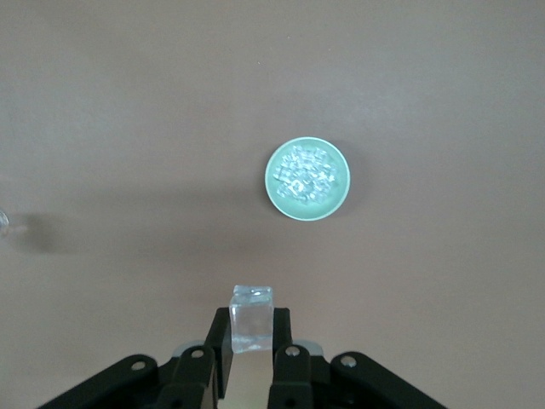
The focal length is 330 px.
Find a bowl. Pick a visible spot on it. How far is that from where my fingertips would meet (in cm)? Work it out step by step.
Where the fingertips would meet: pixel (252, 325), depth ≈ 16.4 cm
Bowl: pixel (306, 179), depth ≈ 56.4 cm
Forward = object depth - fingertip depth = 56.4 - 16.4 = 40.0 cm
Right of the fingertips ≈ 6.6 cm
Down from the fingertips ≈ -10.5 cm
Distance = sqrt(forward^2 + right^2 + down^2) = sqrt(40.0^2 + 6.6^2 + (-10.5)^2) = 41.9 cm
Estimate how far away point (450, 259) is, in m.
0.589
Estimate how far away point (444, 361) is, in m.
0.631
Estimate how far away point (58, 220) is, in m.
0.636
